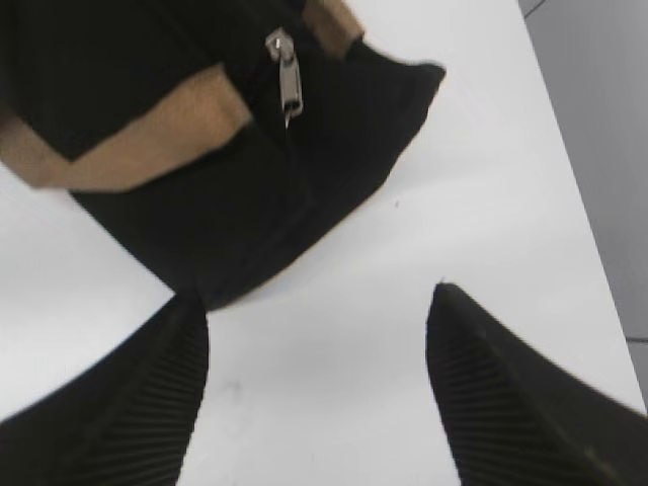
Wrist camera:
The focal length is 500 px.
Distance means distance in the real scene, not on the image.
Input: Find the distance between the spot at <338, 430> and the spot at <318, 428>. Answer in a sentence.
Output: The spot at <338, 430> and the spot at <318, 428> are 0.014 metres apart.
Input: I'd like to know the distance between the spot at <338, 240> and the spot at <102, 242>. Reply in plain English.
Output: Straight-line distance, the spot at <338, 240> to the spot at <102, 242>: 0.160 metres.
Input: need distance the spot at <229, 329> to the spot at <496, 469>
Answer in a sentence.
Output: distance from the spot at <229, 329> to the spot at <496, 469> is roughly 0.270 metres
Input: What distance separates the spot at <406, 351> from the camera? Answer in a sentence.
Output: From the viewpoint of this photo, the spot at <406, 351> is 0.359 metres away.
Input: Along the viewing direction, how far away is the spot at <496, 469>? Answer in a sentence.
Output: Seen from the camera, the spot at <496, 469> lies at a depth of 0.084 metres.
